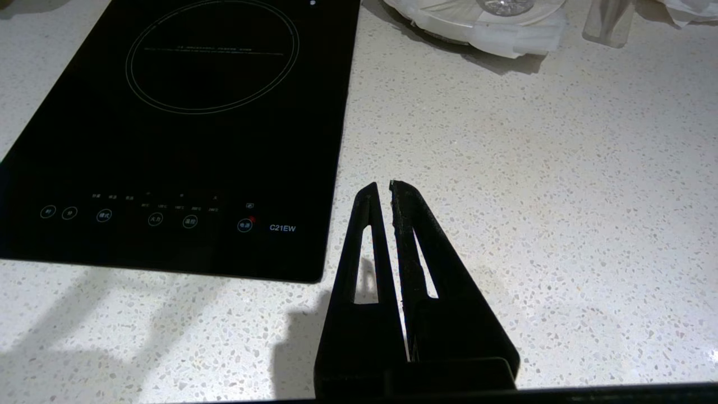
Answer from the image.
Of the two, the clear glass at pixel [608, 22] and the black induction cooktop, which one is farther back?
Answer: clear glass
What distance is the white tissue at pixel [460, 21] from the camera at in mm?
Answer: 376
